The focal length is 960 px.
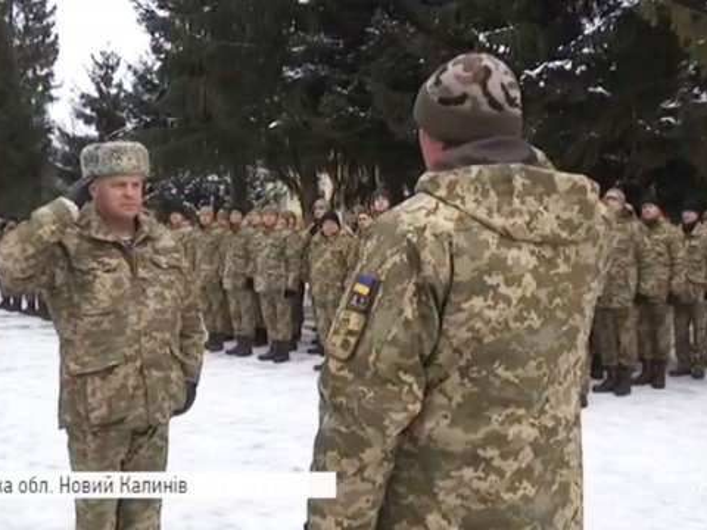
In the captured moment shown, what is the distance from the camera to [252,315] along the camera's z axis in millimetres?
11978

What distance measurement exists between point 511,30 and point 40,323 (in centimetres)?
881

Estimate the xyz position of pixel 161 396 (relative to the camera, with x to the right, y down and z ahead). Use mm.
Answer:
(-754, 517, 3780)

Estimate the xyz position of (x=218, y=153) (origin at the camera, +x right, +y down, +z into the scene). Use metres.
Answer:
(-2.66, -2.20, 19.00)

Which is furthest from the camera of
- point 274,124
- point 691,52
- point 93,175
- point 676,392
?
point 274,124

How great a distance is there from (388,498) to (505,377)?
37 cm

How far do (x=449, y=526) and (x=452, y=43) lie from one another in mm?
14027

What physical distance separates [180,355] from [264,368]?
6.63m

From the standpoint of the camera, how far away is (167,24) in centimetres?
1846

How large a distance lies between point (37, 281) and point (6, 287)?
168 millimetres

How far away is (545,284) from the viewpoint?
204 centimetres

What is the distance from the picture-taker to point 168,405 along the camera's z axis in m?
3.82

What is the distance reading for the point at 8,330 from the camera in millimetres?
14601

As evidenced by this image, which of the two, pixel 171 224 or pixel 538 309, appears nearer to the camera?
pixel 538 309

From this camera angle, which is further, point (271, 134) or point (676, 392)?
point (271, 134)

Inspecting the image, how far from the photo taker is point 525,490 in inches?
81.5

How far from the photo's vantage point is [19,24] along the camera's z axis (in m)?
42.4

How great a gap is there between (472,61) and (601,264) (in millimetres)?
559

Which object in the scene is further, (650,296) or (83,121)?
(83,121)

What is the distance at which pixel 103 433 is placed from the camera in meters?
3.71

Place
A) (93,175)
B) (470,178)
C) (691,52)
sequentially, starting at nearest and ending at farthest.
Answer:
(470,178), (93,175), (691,52)

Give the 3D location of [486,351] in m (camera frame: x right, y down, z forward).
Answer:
(0.28, 0.18, 1.98)

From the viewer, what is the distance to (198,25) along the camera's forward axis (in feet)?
59.3
